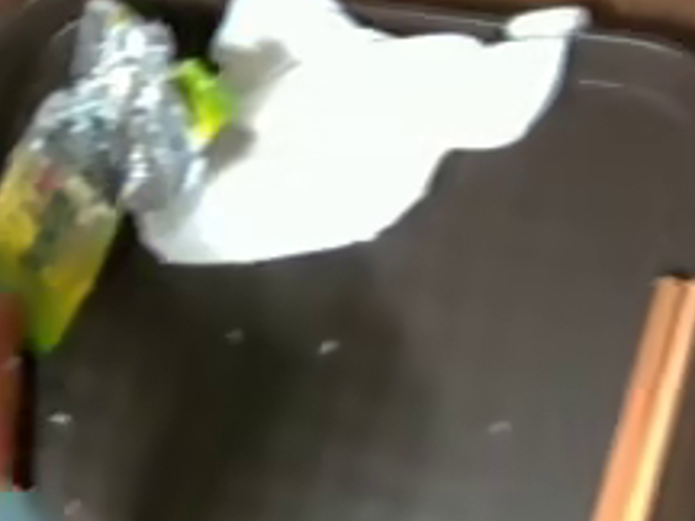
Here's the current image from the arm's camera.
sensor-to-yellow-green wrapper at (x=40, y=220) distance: 392 mm
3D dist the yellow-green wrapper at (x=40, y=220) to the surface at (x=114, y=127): 51 mm
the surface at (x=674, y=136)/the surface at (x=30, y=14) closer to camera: The surface at (x=674, y=136)
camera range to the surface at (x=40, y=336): 395 mm
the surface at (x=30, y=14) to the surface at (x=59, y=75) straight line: 29 mm
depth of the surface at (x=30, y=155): 391 mm
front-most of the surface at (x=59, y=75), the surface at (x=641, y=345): The surface at (x=641, y=345)
